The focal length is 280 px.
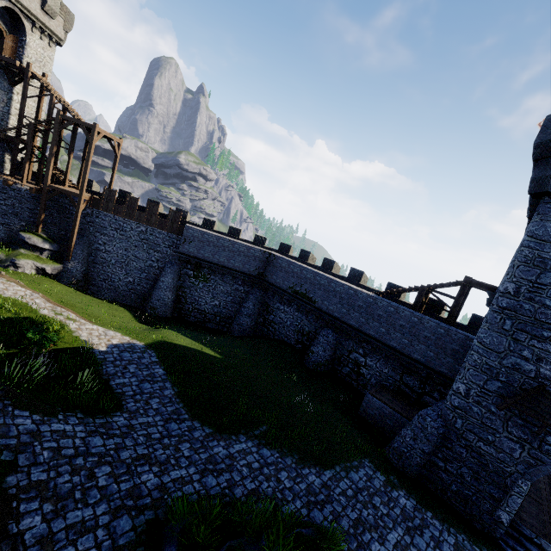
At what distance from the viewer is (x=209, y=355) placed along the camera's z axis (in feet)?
57.4

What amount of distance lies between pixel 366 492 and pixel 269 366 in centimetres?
920

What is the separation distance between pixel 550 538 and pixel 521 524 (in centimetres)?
114

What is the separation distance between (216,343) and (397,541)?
14608 millimetres

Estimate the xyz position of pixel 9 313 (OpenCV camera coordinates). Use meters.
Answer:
(-14.24, 2.05, 14.77)

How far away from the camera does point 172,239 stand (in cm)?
2566

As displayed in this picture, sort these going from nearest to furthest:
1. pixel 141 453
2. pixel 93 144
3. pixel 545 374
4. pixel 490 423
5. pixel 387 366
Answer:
pixel 141 453 → pixel 545 374 → pixel 490 423 → pixel 387 366 → pixel 93 144

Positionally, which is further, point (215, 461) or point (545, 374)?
point (545, 374)

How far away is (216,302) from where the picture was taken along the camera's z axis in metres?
26.8

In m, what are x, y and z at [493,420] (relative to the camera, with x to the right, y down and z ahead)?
(9.31, 6.19, 11.76)

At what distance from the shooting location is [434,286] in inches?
682

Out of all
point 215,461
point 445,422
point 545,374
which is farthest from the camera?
point 445,422

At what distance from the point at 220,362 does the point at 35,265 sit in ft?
61.9

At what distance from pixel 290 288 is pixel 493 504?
54.6 ft

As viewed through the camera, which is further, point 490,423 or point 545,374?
point 490,423

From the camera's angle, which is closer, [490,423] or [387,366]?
[490,423]

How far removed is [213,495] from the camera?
8844 mm

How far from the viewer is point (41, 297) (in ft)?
58.5

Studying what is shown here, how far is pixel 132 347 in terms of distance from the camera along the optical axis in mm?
15508

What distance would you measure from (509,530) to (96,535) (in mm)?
15279

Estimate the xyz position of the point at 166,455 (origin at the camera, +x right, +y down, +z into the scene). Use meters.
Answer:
(-3.80, 6.26, 9.61)

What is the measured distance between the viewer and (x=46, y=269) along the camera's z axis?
2364 centimetres

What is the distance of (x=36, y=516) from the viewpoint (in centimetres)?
657
